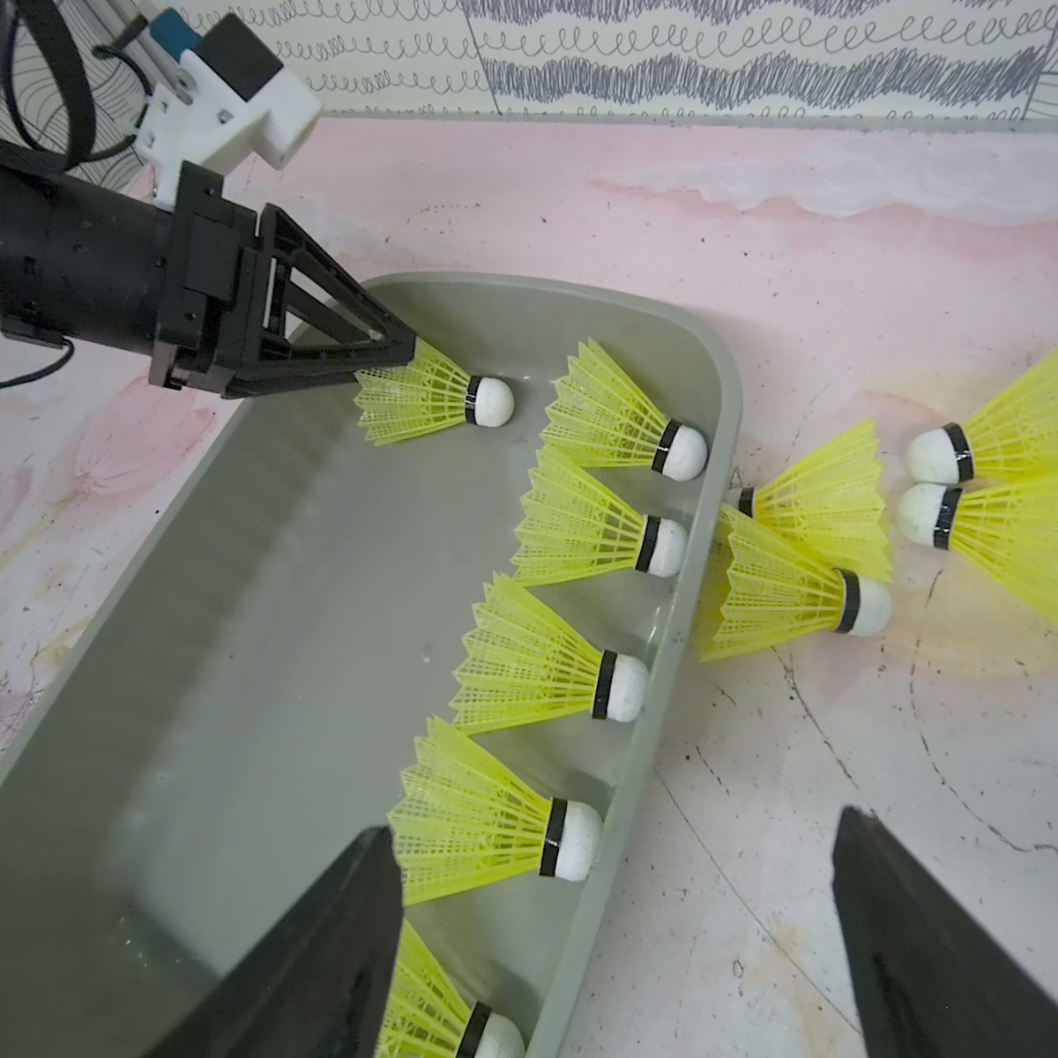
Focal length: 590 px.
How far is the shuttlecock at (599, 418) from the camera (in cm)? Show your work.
True size ≈ 6.6 cm
Endpoints: (556, 381), (662, 474)
Size in the image = √((662 − 556)² + (474 − 381)²) = 141 px
Depth = focal length × true size ÷ size in the image = 590 × 6.6 ÷ 141 = 27.6 cm
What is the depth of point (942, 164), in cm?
37.1
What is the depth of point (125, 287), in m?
0.223
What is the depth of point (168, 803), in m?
0.286
